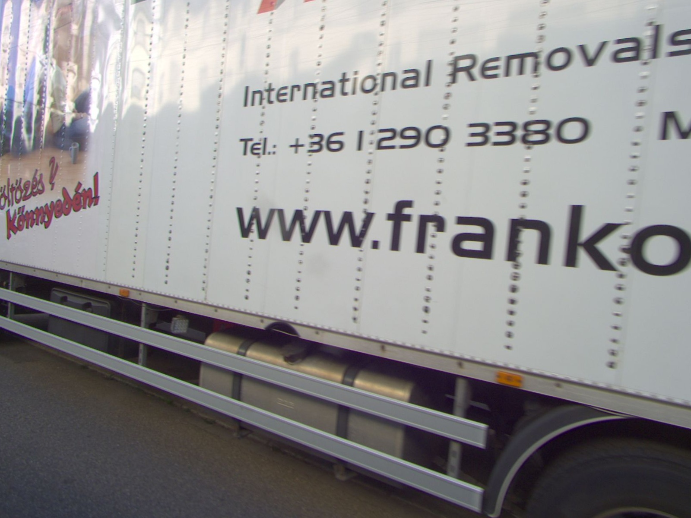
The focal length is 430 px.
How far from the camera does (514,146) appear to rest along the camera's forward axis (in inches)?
72.6

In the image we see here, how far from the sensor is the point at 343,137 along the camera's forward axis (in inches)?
92.7

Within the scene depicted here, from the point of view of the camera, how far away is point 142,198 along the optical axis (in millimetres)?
3269

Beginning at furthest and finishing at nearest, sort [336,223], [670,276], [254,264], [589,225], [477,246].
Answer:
[254,264] → [336,223] → [477,246] → [589,225] → [670,276]

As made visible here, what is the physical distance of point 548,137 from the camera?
1.80 metres

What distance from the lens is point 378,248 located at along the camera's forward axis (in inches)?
88.0

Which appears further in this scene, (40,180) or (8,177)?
(8,177)

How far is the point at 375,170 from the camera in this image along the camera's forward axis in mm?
2234

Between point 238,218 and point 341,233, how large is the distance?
2.77 feet

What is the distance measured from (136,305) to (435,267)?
271 cm

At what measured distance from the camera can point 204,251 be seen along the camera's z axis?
2.91m

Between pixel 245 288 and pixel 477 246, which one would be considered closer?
pixel 477 246

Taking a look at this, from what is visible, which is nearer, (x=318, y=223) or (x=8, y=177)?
(x=318, y=223)

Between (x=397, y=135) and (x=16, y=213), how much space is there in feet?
13.6

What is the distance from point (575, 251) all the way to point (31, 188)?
15.4 feet

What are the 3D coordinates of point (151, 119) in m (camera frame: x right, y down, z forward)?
(-1.42, -0.98, 3.24)

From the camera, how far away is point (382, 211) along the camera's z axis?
2219mm

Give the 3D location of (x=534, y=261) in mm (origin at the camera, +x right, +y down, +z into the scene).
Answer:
(834, 9, 1840)

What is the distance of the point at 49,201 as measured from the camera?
4.05m

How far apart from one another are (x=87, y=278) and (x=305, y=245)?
7.43 feet

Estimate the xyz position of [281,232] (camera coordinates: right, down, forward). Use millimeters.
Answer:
(-376, -152, 2545)

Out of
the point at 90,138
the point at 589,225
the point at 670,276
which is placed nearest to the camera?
the point at 670,276

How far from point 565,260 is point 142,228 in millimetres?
2881
